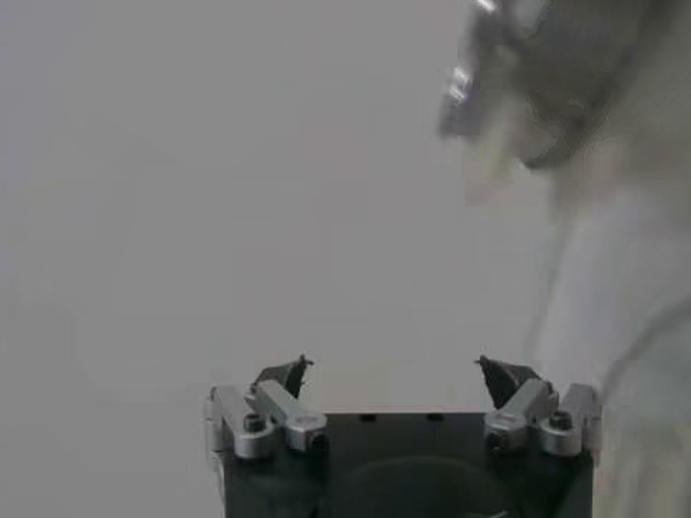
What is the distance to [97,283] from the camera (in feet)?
1.97

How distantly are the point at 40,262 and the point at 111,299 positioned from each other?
9.9 cm

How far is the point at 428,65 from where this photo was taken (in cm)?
59.1

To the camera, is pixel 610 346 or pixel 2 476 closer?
pixel 610 346

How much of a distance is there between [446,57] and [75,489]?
731mm

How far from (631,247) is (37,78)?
71.7 cm

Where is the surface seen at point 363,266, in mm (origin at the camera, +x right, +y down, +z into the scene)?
(24, 10, 602)

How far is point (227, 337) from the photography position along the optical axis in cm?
60.5

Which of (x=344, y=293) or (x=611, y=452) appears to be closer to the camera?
(x=611, y=452)

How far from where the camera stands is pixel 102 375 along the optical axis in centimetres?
60.3

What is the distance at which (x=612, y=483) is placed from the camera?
1.184ft

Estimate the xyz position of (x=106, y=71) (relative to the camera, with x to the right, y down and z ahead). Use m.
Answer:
(-0.301, -0.237, 0.597)

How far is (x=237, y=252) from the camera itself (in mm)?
602

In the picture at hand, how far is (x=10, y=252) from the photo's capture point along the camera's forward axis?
59.6 centimetres

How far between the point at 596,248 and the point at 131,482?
0.64 m

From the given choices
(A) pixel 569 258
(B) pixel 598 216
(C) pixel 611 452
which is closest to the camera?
(C) pixel 611 452

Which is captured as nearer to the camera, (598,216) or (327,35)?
(598,216)

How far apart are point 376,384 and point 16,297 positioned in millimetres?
469

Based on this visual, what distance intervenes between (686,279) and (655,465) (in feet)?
0.47

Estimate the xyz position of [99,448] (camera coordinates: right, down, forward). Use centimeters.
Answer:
(-31.5, 24.2, 60.5)

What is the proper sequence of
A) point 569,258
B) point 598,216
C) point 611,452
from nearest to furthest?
point 611,452
point 598,216
point 569,258

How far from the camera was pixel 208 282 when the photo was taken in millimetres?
603

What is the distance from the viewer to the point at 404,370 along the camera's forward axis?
0.60m
